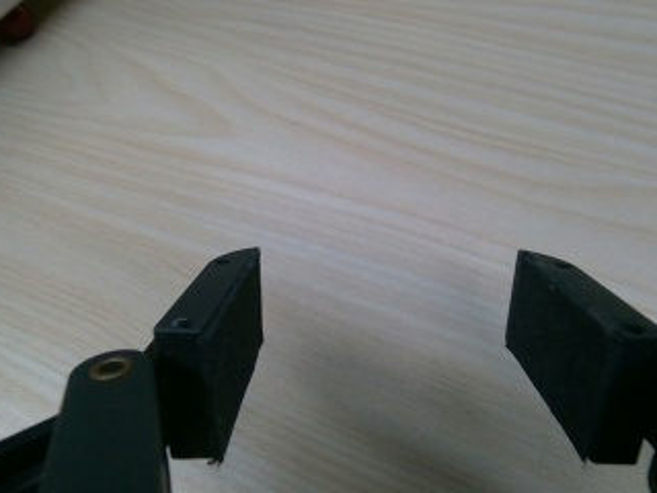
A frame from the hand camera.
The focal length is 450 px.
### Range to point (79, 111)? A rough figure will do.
7 inches

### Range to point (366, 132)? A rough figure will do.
6 inches

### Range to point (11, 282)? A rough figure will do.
6 inches

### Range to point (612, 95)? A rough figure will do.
7 inches

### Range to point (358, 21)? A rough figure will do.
8 inches

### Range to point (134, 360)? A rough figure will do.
3 inches

